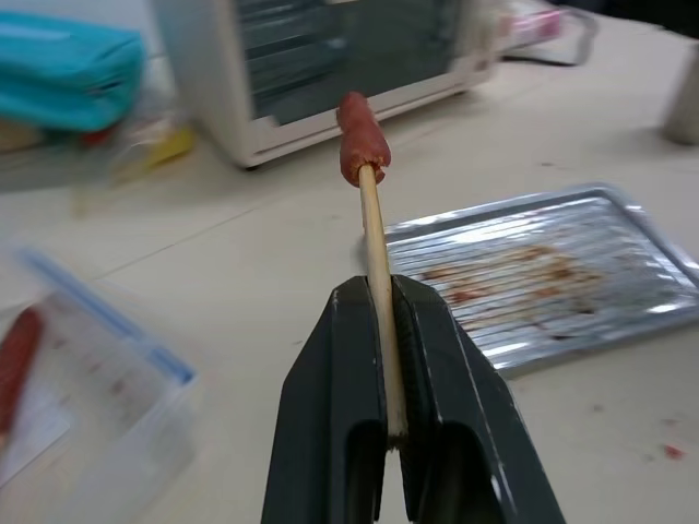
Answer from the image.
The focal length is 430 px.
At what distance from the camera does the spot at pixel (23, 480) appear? Approximately 0.224 meters.
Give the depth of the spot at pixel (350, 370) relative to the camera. I'd estimate 0.065 meters.
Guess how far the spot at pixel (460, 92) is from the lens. Estimated at 0.499 meters.
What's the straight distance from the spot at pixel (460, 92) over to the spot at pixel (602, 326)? About 0.338 meters.
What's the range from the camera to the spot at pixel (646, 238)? Roughly 0.319 meters from the viewpoint.
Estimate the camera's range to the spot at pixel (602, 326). 0.263 meters, roughly.
